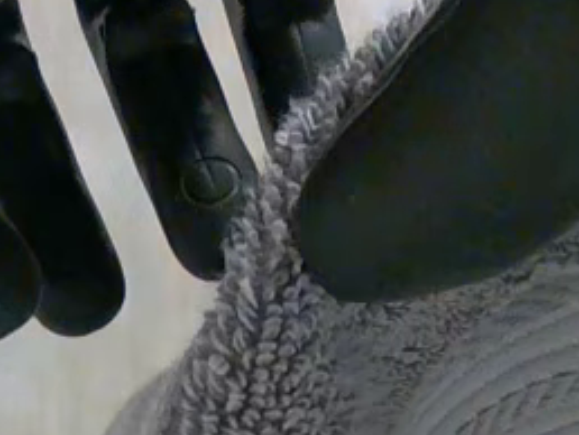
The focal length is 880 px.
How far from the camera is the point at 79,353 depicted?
1.717 feet

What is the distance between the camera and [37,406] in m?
0.510

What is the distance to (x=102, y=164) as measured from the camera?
0.562 meters

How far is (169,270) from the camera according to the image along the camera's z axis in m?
0.548

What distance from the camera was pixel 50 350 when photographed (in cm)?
52.2
